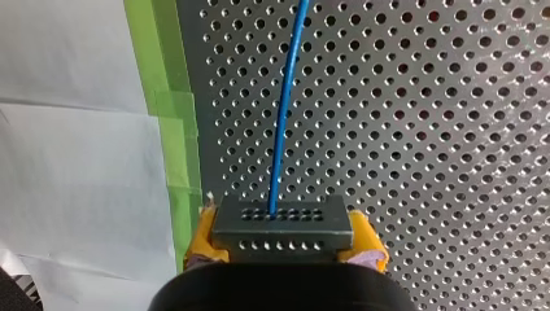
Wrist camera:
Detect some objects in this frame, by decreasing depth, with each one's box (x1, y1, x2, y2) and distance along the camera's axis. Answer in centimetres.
- white paper sheet: [0, 104, 175, 311], 48.7 cm
- white paper sheet: [0, 0, 147, 114], 39.6 cm
- green tape: [125, 0, 202, 272], 35.7 cm

